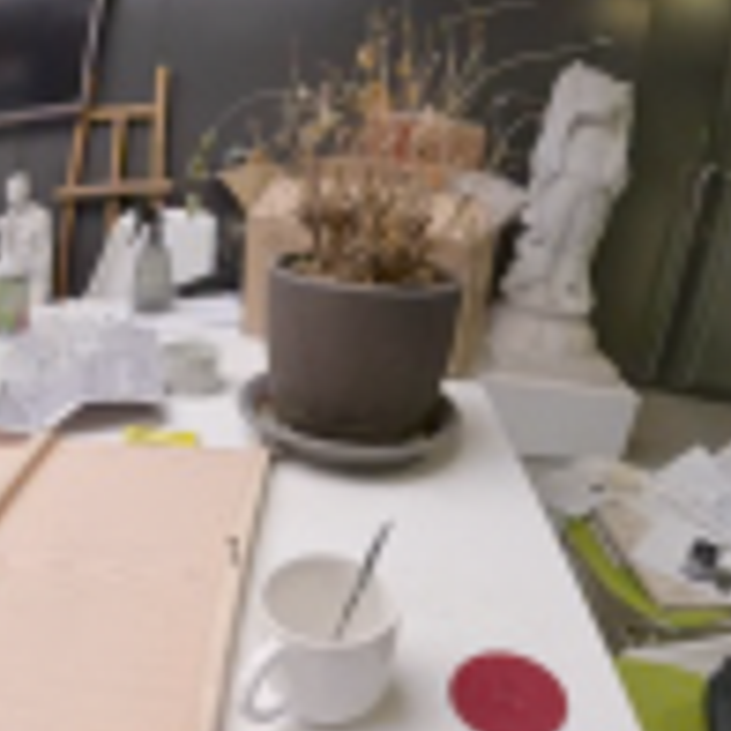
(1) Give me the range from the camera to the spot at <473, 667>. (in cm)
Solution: roughly 44.6cm
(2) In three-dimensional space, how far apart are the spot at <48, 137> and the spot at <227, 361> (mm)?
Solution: roughly 2163mm
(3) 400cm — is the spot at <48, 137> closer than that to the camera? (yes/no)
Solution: yes
